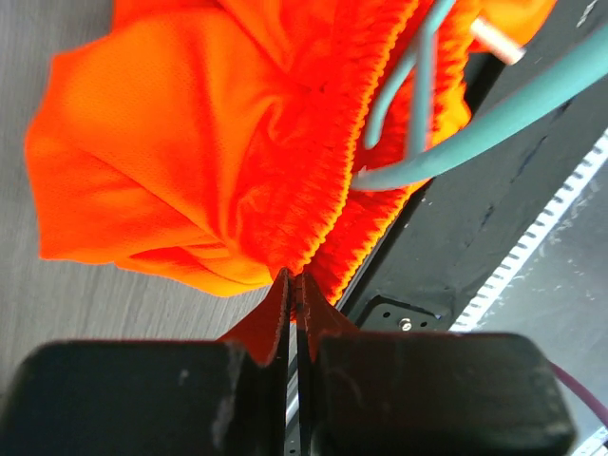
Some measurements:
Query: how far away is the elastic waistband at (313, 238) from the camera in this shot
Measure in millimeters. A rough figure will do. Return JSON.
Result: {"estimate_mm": 143}
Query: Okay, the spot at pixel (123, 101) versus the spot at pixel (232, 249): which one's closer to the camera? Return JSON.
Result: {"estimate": "spot at pixel (123, 101)"}
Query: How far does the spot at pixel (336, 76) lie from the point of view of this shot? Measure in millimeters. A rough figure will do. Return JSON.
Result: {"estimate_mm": 150}
